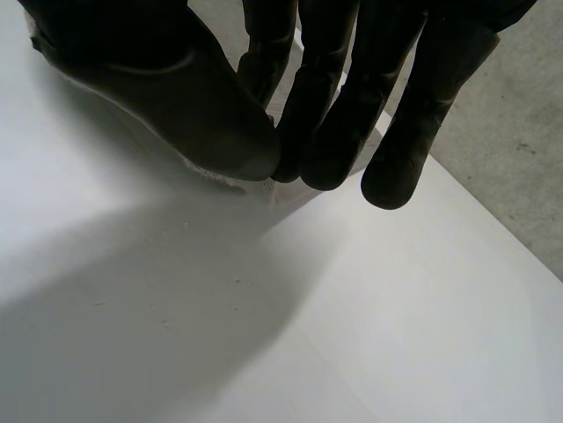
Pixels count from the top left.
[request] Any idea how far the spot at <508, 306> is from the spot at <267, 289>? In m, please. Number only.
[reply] 0.300
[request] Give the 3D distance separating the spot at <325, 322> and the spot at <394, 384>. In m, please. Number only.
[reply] 0.050
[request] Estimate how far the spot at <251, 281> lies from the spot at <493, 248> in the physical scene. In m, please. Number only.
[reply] 0.415
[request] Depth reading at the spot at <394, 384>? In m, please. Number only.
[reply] 0.187
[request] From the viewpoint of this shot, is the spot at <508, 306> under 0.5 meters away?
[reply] yes
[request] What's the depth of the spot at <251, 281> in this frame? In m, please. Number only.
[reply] 0.177
